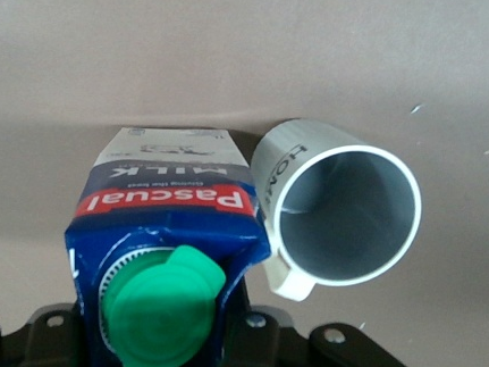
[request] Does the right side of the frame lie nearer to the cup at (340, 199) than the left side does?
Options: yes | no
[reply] yes
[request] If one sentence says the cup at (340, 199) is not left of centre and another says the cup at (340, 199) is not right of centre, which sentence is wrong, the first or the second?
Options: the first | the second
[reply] the second
